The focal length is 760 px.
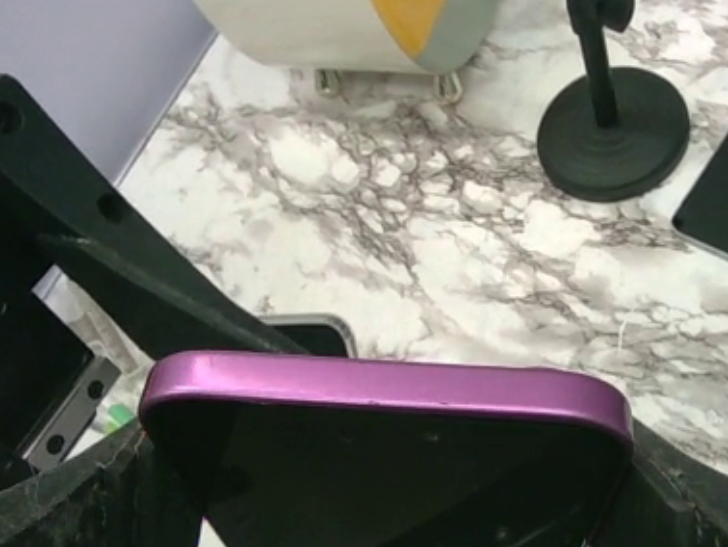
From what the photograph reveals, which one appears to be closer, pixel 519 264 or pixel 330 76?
pixel 519 264

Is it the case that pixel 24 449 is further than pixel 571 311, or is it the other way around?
pixel 571 311

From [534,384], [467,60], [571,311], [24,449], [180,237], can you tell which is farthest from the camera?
[180,237]

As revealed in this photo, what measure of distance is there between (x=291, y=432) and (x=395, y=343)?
470mm

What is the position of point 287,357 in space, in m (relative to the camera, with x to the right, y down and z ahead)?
(-0.010, 0.011, 0.103)

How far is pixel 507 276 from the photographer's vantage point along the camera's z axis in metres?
0.56

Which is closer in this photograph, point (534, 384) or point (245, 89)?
point (534, 384)

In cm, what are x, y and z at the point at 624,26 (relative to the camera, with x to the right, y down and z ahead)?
(15.2, -14.4, 43.7)

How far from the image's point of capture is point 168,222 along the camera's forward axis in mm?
740

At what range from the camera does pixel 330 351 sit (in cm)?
40.5

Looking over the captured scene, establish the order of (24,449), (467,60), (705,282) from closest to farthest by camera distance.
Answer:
(24,449) < (705,282) < (467,60)

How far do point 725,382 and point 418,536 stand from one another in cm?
38.8

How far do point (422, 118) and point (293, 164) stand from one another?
4.98 inches

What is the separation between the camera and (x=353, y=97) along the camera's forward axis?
2.303ft

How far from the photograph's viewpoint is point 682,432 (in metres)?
0.45

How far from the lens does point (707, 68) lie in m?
0.56

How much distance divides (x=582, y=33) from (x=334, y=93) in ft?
0.97

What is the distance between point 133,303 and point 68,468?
0.10m

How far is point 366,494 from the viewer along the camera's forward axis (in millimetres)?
122

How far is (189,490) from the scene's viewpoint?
130 mm

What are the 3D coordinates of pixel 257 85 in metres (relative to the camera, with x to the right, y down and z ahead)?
(-0.104, -0.185, 0.768)

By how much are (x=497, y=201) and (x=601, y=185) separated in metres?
0.08

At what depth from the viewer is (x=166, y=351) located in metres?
0.22
